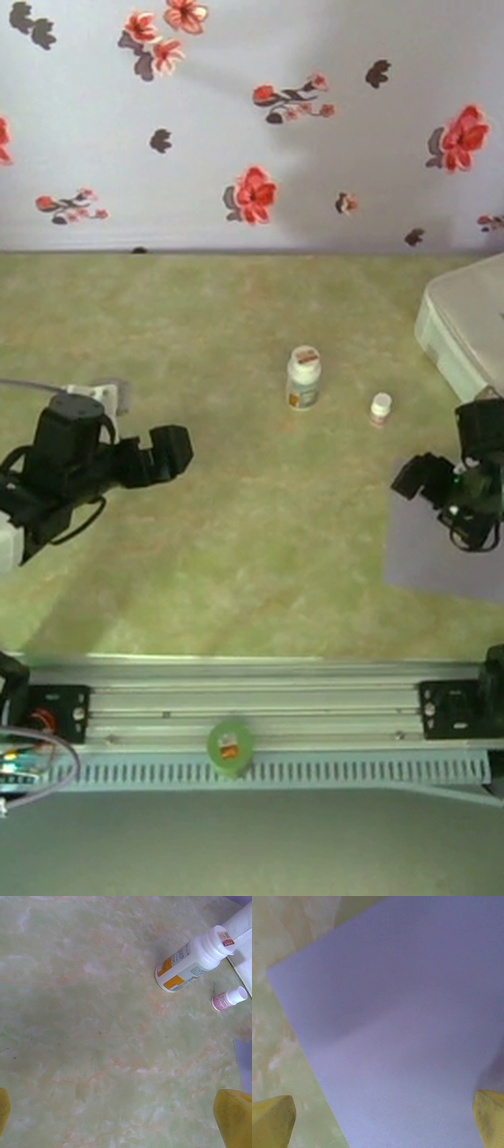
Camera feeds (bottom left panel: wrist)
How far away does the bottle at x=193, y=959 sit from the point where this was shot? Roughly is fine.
269 millimetres
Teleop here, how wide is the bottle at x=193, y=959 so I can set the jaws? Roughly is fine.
47 millimetres
